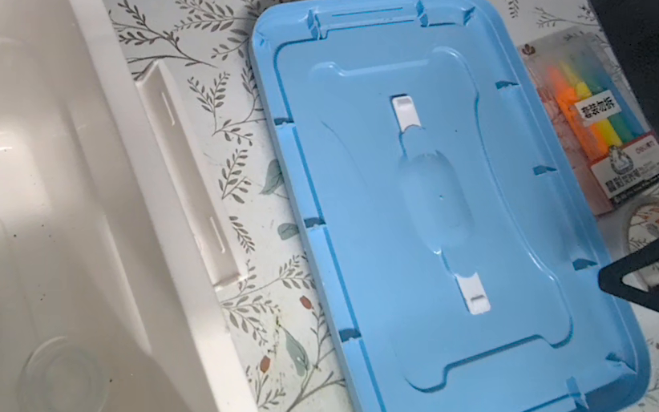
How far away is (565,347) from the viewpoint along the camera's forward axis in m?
0.477

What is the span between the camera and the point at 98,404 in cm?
30.2

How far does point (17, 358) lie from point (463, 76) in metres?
0.414

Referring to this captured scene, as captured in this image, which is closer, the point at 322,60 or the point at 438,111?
the point at 322,60

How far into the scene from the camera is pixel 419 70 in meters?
0.493

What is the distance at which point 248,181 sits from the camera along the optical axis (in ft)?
1.290

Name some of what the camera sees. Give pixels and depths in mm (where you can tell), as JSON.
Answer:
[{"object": "white bin", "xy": [151, 199], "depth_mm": 181}, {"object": "small clear glass dish", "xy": [63, 381]}]

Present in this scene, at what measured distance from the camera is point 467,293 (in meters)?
0.449

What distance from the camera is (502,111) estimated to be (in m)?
0.520

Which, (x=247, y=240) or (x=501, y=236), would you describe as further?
(x=501, y=236)

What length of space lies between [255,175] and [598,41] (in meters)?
0.390

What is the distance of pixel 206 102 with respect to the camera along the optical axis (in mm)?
394

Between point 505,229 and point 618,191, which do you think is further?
point 618,191

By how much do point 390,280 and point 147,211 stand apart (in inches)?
10.44

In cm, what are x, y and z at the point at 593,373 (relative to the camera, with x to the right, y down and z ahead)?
(18.4, 11.6, 48.4)

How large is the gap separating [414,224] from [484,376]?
0.358 feet

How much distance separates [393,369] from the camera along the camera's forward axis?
0.402 m

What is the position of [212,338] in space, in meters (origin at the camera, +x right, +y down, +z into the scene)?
(-0.039, 0.041, 0.177)
